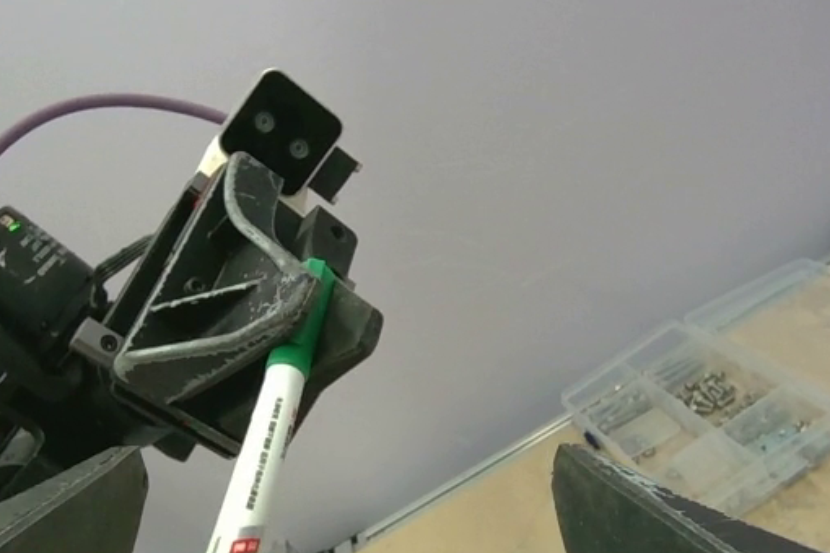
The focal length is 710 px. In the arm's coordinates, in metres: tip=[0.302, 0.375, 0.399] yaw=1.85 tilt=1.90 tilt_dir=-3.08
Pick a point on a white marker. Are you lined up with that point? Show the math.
White marker: at (256, 477)
Where the gripper would land if lowered straight down: below the image
Offset right in the image ≈ -0.015 m
Offset up in the image ≈ -0.005 m, ignoring height (the point only appears above the landing spot because of the viewpoint)
Image right, in the arm's axes = (cos(yaw), sin(yaw)) = (cos(1.85), sin(1.85)) = (-0.276, 0.961)
Image up, in the arm's axes = (-sin(yaw), cos(yaw)) = (-0.961, -0.276)
Move = offset right · image right + offset up · image up = -0.015 · (-0.276, 0.961) + (-0.005) · (-0.961, -0.276) = (0.009, -0.013) m
New position = tip + move = (0.302, 0.375) + (0.009, -0.013) = (0.311, 0.362) m
Length of the move = √(0.009² + (-0.013)²) = 0.016 m
Lined up (within 0.02 m)? 0.016 < 0.02, so yes
